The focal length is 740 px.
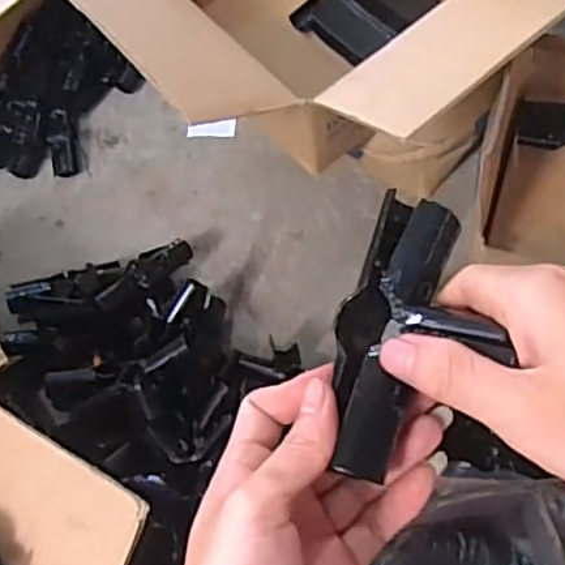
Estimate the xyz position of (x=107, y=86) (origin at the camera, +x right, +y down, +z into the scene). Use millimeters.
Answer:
(-254, -286, 1081)

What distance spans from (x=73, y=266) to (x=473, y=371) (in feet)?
2.50

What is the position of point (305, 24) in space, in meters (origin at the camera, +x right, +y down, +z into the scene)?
(0.029, -0.323, 0.903)

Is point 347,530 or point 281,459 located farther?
point 347,530

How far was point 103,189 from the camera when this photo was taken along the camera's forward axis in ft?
3.30

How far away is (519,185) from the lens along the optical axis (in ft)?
2.88

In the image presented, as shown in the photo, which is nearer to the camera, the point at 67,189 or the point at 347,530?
the point at 347,530

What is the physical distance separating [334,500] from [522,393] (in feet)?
0.38

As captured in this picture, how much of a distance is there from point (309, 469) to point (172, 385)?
49.0 cm

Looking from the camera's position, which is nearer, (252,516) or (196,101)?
(252,516)

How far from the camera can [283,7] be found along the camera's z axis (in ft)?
3.02

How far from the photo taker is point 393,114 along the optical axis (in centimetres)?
63.9

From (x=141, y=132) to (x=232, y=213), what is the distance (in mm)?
197

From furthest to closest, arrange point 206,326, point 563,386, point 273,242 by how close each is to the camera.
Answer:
point 273,242
point 206,326
point 563,386

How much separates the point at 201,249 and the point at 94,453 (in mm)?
286

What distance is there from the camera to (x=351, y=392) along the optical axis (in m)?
0.32

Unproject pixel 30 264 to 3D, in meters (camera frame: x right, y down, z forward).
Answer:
(-0.320, -0.026, 0.977)

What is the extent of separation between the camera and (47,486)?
0.63 meters

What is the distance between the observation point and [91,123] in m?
1.07

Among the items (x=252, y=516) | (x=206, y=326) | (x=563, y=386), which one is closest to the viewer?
(x=563, y=386)

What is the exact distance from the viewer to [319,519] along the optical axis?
0.34 metres

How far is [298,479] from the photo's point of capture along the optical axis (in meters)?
0.30

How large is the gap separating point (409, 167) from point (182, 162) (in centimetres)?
31.2
